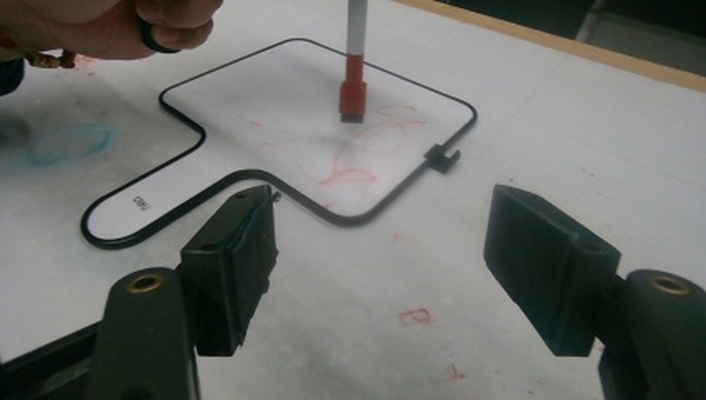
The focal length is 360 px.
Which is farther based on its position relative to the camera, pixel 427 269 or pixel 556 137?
pixel 556 137

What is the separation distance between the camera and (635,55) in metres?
1.349

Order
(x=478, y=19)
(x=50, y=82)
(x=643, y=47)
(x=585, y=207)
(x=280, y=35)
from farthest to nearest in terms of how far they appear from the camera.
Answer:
(x=643, y=47)
(x=478, y=19)
(x=280, y=35)
(x=50, y=82)
(x=585, y=207)

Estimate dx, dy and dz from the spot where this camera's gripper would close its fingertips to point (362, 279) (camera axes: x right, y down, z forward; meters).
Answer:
(-0.004, 0.032, 0.064)

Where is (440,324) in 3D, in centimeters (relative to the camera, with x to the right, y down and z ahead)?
(3.9, 5.6, 16.2)

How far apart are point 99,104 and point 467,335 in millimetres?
301

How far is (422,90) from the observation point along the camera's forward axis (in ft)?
0.973

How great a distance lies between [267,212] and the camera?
96 mm

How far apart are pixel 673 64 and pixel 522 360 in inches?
65.79

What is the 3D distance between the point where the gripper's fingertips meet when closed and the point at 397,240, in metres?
0.084

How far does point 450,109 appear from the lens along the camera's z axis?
10.99 inches

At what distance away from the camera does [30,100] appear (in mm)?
275

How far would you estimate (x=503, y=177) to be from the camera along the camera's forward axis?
233 mm

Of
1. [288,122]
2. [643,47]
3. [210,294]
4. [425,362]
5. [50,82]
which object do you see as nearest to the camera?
[210,294]

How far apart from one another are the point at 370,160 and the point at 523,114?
142 millimetres

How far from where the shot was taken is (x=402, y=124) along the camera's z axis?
263 millimetres

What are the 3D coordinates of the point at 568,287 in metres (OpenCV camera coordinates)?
(0.044, 0.018, 0.073)

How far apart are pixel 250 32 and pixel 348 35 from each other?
22.4cm

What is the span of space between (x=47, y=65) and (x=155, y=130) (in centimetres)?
6.7

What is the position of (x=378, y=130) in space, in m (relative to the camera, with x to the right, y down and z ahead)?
(0.019, -0.049, 0.256)

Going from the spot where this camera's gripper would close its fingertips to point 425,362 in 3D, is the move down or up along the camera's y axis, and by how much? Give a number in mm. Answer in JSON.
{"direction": "down", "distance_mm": 61}

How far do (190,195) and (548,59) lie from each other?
353 millimetres

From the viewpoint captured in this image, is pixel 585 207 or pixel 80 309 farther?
pixel 585 207

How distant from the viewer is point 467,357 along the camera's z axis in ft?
0.498

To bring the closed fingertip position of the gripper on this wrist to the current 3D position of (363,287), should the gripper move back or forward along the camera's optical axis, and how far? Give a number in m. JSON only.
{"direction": "forward", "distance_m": 0.061}

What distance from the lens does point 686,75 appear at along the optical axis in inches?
15.16

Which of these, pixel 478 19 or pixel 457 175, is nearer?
pixel 457 175
